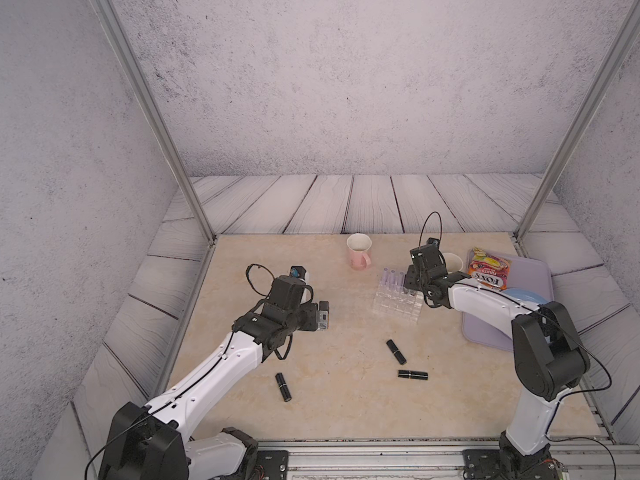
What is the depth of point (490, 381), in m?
0.882
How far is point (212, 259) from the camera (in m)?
1.171
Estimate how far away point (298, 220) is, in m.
1.221
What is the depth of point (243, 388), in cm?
87.3
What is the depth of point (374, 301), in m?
1.011
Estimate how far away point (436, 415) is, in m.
0.825
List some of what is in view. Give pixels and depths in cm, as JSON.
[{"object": "pink ceramic mug", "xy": [359, 244], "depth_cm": 108.6}, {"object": "aluminium base rail", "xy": [415, 466], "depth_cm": 75.8}]
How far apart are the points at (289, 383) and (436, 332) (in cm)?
44.5
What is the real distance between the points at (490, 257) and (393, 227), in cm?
35.7
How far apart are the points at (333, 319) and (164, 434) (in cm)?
63.0
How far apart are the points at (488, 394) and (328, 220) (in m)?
0.756
